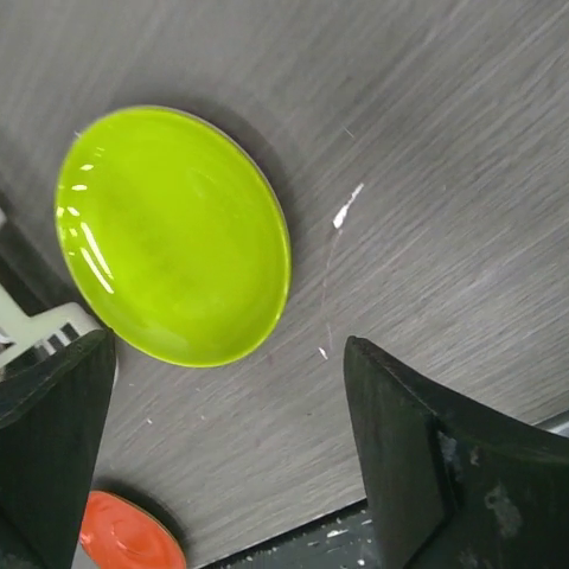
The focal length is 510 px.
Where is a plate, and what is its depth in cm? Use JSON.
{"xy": [168, 213], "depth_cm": 29.5}
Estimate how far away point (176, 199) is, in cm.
28.9
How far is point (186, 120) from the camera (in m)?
0.25
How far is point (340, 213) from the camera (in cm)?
26.2
